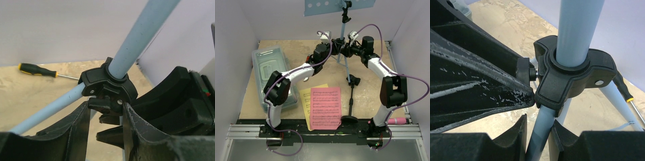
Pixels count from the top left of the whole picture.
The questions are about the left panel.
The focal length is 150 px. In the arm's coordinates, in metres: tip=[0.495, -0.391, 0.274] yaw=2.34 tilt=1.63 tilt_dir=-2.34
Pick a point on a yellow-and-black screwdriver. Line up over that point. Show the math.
Yellow-and-black screwdriver: at (37, 69)
Spot straight below the gripper: (106, 105)
Error right in the image ~ -0.137 m
Error up in the image ~ 0.224 m
Image right, in the arm's axes = (cos(yaw), sin(yaw)) = (cos(2.34), sin(2.34)) = (-0.696, 0.718)
Image up, in the arm's axes = (-sin(yaw), cos(yaw)) = (-0.718, -0.696)
Move = error right * image right + error up * image up = -0.137 * (-0.696, 0.718) + 0.224 * (-0.718, -0.696) = (-0.065, -0.254) m
Goal = tip + move = (0.495, -0.391) + (-0.065, -0.254) = (0.430, -0.645) m
Length of the move = sqrt((-0.065)**2 + (-0.254)**2) = 0.262 m
Already lined up (within 0.02 m)? 0.262 >= 0.02, so no
